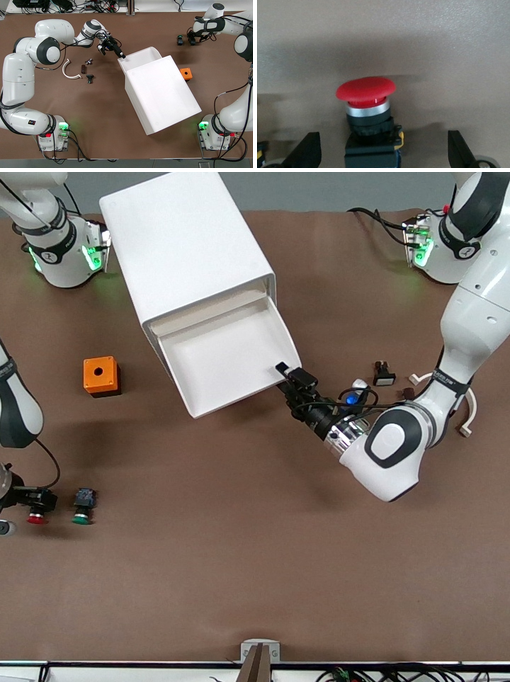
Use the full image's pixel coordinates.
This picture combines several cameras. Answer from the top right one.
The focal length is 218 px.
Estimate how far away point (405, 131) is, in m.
0.169
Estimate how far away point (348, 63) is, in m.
0.164
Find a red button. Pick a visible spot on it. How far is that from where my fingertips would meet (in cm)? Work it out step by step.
Where the fingertips would meet: at (384, 135), depth ≈ 16.4 cm
Red button: at (366, 92), depth ≈ 14.2 cm
Ahead = object depth - fingertip depth = 14.2 - 16.4 = -2.2 cm
Right of the fingertips ≈ -1.0 cm
Down from the fingertips ≈ -3.6 cm
Straight-line distance = √(ahead² + right² + down²) = √((-2.2)² + (-1.0)² + (-3.6)²) = 4.3 cm
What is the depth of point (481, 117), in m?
0.165
